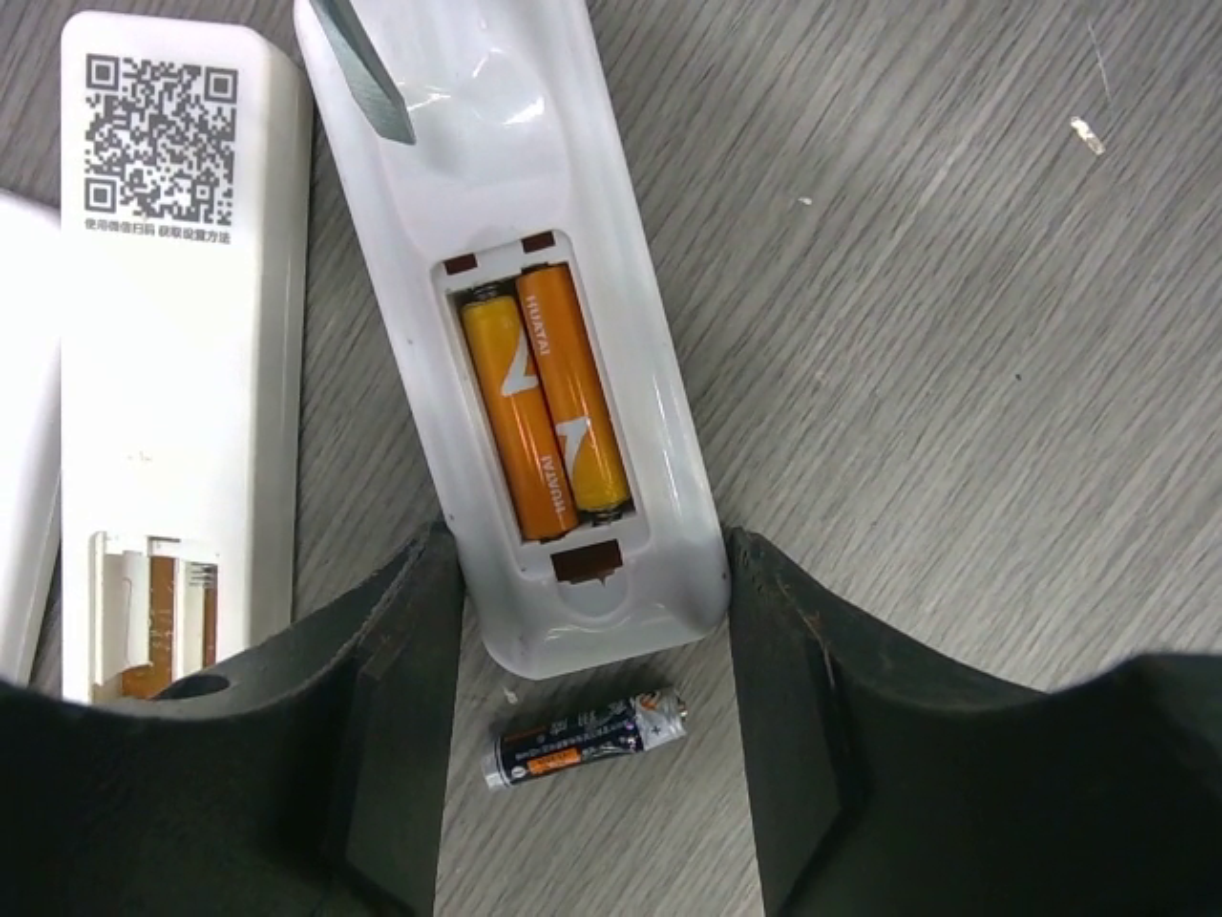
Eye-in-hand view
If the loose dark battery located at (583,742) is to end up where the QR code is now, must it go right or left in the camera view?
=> Left
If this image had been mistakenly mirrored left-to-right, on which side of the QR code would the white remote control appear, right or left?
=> Left
